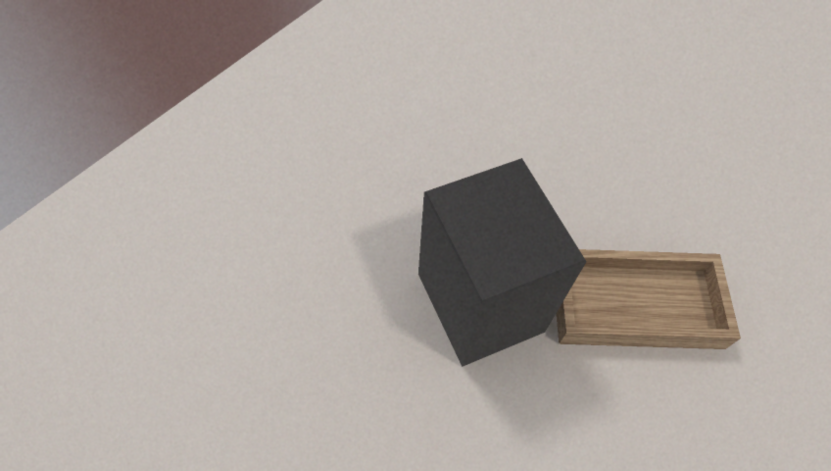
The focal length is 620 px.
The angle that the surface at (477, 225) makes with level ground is 0 deg.
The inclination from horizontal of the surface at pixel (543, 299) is 90 deg.
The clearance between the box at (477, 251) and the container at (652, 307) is 0.8cm.
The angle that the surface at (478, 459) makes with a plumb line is 90 deg.
